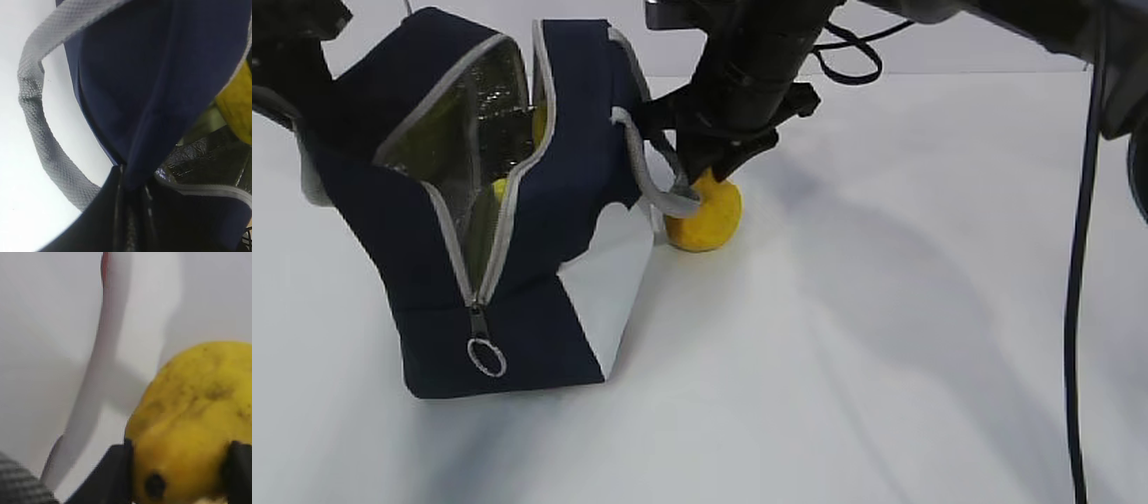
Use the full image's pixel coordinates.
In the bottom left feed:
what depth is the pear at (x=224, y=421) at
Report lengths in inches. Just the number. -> 4.8
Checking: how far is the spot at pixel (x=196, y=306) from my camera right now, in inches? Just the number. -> 7.6
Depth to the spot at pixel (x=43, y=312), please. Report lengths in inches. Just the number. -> 6.0
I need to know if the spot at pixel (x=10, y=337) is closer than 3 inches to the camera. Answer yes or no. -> No.
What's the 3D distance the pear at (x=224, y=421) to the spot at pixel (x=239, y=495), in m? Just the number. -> 0.030
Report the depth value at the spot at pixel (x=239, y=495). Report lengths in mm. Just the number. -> 97
